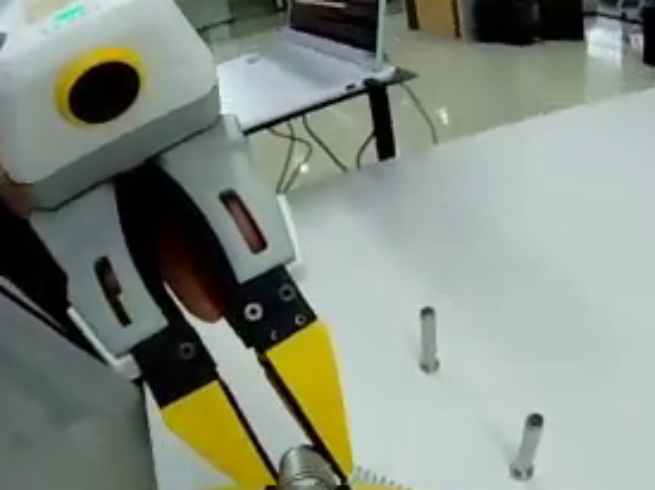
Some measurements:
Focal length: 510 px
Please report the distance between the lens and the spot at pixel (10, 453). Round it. 26 cm
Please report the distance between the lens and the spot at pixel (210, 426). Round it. 14 cm
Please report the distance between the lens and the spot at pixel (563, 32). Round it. 445 cm
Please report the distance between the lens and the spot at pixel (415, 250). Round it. 53 cm
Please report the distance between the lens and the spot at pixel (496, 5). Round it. 443 cm
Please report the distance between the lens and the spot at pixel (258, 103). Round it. 61 cm
